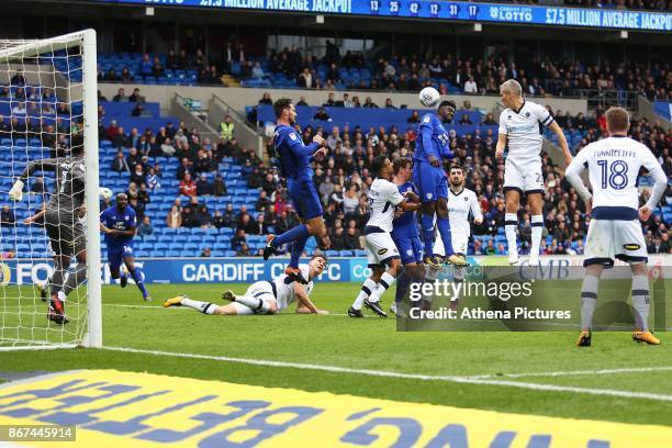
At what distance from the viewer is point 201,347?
1104 centimetres

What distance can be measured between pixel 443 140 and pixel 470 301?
357 centimetres

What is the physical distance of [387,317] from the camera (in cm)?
1452

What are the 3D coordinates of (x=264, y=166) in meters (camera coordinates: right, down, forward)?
(-2.21, -1.78, 36.12)

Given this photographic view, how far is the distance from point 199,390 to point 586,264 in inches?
161

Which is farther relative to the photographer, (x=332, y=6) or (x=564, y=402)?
(x=332, y=6)

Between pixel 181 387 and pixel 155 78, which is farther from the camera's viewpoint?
pixel 155 78

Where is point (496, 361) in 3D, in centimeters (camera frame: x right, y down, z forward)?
(126, 108, 922)

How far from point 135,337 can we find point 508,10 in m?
35.5

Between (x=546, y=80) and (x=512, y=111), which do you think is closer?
(x=512, y=111)

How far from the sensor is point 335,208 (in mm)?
33531

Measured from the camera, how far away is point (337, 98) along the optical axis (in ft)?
141

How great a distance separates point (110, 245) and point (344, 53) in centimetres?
2631

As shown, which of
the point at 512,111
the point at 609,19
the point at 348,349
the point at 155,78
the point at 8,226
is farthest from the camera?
the point at 609,19

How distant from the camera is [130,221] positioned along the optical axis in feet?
68.8

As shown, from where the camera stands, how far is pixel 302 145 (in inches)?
573

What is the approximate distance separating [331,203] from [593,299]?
932 inches

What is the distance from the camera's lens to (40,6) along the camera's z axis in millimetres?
40125

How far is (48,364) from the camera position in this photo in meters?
9.53

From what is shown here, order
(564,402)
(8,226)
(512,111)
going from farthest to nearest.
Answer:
(8,226)
(512,111)
(564,402)

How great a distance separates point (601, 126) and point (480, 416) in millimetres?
38948

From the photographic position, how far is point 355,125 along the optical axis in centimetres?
3988

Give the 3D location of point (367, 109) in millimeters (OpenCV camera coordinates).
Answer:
(1082, -3968, 40562)
